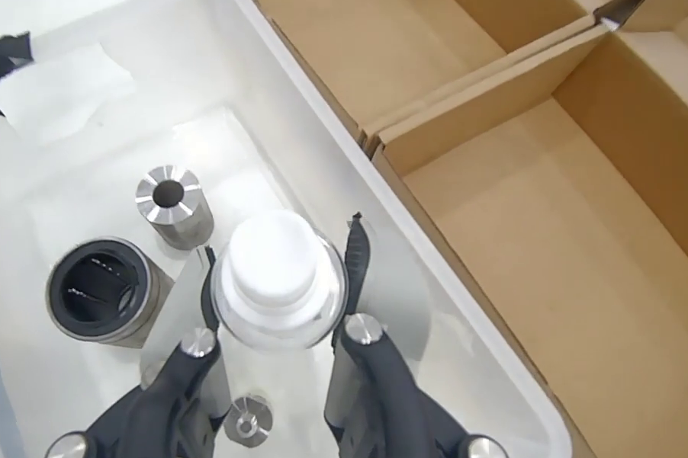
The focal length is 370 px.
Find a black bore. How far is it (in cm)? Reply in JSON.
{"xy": [103, 296], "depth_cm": 21.0}
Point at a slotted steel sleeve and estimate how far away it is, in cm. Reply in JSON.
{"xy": [172, 204], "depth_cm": 21.8}
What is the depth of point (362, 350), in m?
0.085
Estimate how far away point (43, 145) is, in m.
0.234
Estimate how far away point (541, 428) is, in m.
0.138
